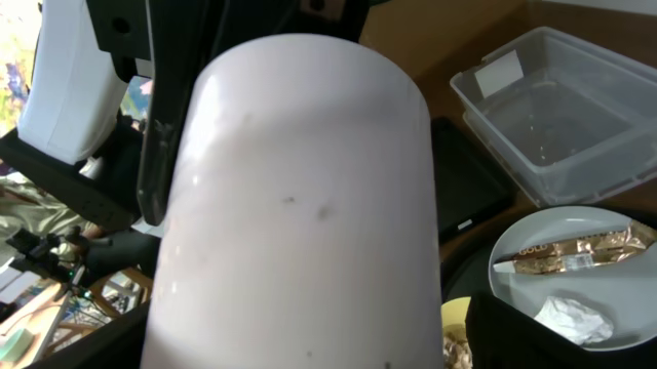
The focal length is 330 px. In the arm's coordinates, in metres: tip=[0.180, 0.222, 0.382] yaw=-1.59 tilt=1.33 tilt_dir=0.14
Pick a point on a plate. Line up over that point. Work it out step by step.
Plate: pixel (614, 288)
Going straight down, the gripper lands at: (324, 305)
Offset right in the image ≈ 0.147 m
Offset up in the image ≈ 0.160 m
Image right, in the arm's axes = (cos(yaw), sin(yaw)) = (cos(-1.59), sin(-1.59)) = (-0.019, -1.000)
Image up, in the arm's axes = (-sin(yaw), cos(yaw)) = (1.000, -0.019)
Move = offset right × image right + offset up × image up = 0.147 × (-0.019, -1.000) + 0.160 × (1.000, -0.019) = (0.157, -0.150) m
Goal = tip + move = (0.180, 0.222) + (0.157, -0.150) = (0.337, 0.072) m
Distance to move = √(0.157² + (-0.150)²) = 0.217 m
Lined up to begin with (within 0.02 m)? 0.217 ≥ 0.02, so no
